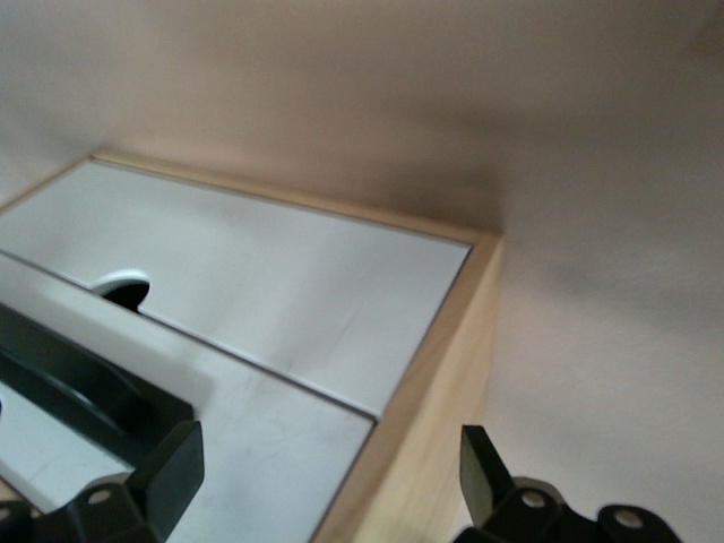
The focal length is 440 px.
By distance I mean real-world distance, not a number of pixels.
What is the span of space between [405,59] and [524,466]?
342mm

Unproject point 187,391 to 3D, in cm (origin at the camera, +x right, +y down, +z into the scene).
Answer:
(-7.1, 4.8, 17.5)

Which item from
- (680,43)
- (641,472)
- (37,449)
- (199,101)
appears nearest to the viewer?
(680,43)

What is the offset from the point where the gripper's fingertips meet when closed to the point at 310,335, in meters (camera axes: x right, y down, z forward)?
(-0.012, -0.034, 0.021)

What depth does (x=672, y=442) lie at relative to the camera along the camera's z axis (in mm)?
261

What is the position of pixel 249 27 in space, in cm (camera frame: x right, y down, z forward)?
(-5.5, -11.7, 20.6)

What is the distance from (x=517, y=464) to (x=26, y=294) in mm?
378

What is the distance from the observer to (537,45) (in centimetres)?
15.4

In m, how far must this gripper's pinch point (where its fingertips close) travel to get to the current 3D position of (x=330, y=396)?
0.014

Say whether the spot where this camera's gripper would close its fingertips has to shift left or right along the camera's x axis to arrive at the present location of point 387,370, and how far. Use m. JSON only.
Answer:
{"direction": "right", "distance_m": 0.019}

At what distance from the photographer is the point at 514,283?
0.774 ft

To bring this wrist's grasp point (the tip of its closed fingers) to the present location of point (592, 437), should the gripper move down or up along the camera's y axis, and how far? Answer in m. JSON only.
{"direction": "down", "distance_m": 0.052}

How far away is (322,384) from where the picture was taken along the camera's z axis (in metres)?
0.168

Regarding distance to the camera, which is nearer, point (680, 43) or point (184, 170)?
point (680, 43)

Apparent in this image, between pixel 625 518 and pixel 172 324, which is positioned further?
pixel 172 324

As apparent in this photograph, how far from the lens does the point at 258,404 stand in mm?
167

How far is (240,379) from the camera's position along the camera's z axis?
0.175 meters

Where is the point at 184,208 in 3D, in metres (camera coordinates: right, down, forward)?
(-0.110, -0.039, 0.266)

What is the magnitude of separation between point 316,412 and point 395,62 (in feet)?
0.475

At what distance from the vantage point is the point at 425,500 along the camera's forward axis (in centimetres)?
20.1

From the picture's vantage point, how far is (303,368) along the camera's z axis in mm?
174

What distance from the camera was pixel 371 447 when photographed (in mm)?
147

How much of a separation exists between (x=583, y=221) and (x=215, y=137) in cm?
21.6

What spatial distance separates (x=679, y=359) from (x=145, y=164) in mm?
353

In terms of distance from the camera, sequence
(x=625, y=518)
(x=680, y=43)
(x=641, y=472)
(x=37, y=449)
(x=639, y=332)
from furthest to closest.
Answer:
(x=641, y=472) > (x=639, y=332) > (x=37, y=449) > (x=680, y=43) > (x=625, y=518)

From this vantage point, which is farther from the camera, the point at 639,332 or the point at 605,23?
the point at 639,332

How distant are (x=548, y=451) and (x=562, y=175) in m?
0.247
